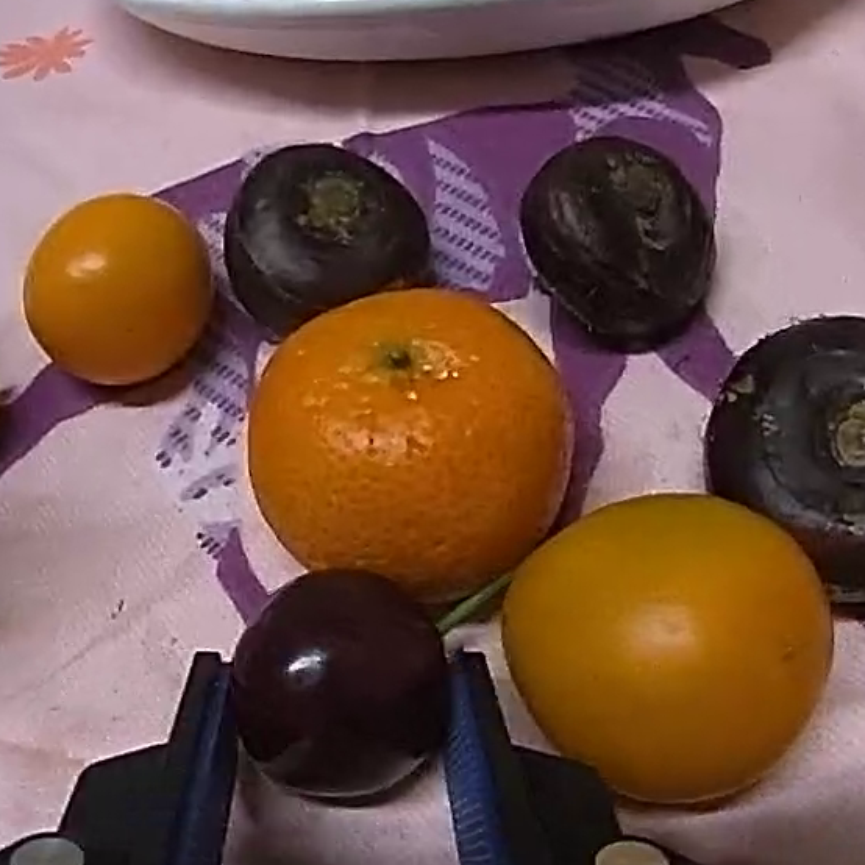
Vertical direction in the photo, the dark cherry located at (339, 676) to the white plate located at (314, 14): up.
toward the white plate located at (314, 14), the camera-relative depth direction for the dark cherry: farther
